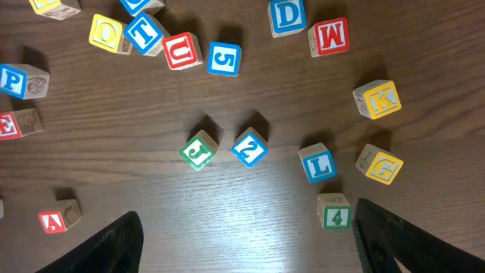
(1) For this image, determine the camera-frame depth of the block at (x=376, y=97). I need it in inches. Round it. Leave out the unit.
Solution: 10
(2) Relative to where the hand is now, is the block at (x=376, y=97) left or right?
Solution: right
